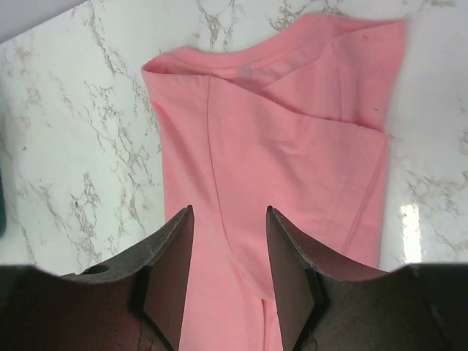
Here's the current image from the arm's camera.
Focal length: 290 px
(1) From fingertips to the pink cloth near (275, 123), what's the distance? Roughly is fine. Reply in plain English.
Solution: 0.15 m from the fingertips.
